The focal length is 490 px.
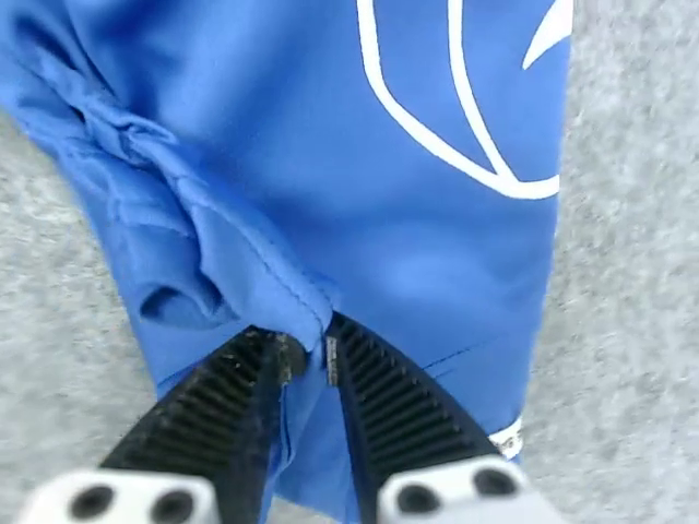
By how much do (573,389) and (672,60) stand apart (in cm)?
12.2

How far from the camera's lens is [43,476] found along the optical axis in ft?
0.576

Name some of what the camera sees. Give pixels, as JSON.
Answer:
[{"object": "blue shirt", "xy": [382, 251]}]

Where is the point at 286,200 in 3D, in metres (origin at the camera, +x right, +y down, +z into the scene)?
(-0.015, -0.015, 0.132)

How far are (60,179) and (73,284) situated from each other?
3.2 centimetres

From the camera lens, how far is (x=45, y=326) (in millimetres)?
153

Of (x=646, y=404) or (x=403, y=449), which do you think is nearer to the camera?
(x=403, y=449)

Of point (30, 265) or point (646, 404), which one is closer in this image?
point (30, 265)

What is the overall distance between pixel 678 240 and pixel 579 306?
0.041 metres

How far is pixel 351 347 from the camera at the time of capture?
11.6cm

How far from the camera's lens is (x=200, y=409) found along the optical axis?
3.66 inches

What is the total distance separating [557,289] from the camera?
0.177m

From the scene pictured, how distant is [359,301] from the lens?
0.471ft

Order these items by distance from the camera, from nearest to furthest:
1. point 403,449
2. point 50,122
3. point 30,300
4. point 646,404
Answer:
1. point 403,449
2. point 50,122
3. point 30,300
4. point 646,404

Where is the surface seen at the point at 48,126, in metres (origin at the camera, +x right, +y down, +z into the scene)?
(-0.068, -0.030, 0.115)

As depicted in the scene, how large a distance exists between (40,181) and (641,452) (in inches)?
9.84

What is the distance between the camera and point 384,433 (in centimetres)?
9.1

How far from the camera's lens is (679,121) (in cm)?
15.9
